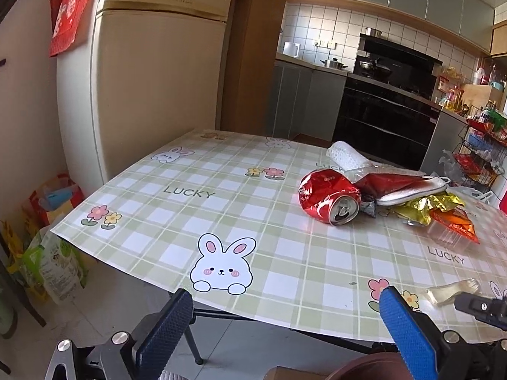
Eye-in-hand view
From the camera's spot, on which side of the white paper roll at (x=344, y=155) should I tell someone to look for the pale plastic fork at (x=454, y=290), left or right? -> right
Sorting the crushed red can at (x=329, y=201) and the pale plastic fork at (x=454, y=290) by pixel x in descending order, which comes first, the crushed red can at (x=329, y=201) or the pale plastic fork at (x=454, y=290)? -> the pale plastic fork
